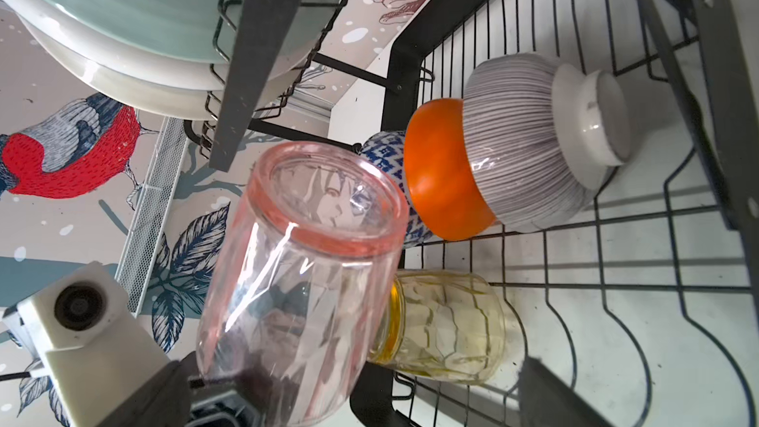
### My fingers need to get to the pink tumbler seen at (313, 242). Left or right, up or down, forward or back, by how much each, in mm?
11 millimeters left / 28 millimeters up / 22 millimeters forward

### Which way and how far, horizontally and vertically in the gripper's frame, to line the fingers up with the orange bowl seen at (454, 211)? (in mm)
75 millimeters right / 35 millimeters down

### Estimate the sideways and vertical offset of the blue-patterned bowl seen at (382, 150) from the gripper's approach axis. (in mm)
30 millimeters right / 21 millimeters down

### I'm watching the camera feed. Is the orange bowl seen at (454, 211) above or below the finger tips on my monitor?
above

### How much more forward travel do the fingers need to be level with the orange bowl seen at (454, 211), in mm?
143 millimeters

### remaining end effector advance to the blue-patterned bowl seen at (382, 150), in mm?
225 millimeters

